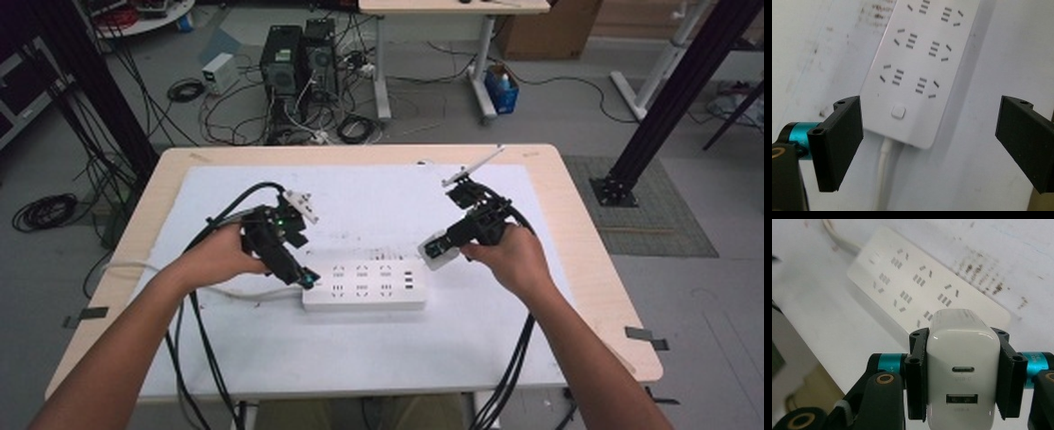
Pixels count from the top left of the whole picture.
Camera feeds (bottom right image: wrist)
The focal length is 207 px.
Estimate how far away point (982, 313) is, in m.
0.214
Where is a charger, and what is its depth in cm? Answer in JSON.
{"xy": [962, 342], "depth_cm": 8.0}
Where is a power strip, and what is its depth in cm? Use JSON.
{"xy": [901, 280], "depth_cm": 25.5}
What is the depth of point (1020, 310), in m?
0.230
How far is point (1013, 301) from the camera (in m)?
0.234
